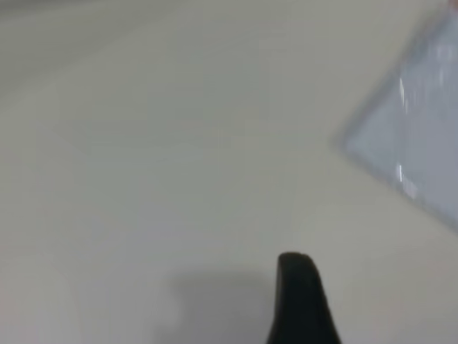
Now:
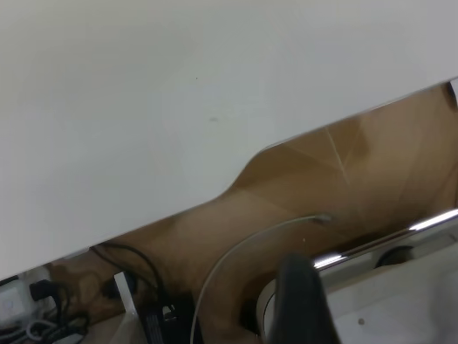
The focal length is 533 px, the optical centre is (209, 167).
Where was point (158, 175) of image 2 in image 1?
out of view
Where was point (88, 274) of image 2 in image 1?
out of view
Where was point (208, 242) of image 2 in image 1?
out of view
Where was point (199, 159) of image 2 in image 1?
out of view
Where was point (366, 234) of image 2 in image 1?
out of view
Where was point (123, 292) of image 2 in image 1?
out of view
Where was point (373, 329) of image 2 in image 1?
out of view
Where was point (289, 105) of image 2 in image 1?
out of view
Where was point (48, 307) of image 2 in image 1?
out of view
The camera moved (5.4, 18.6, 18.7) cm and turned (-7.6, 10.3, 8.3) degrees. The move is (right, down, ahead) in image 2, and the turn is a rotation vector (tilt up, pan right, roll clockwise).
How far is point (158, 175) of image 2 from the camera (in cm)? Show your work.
Match in image 1: out of view, so can't triangulate
Depth ≈ 42.0 cm
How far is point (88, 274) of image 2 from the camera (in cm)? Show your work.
Match in image 1: out of view, so can't triangulate
Depth ≈ 115.9 cm
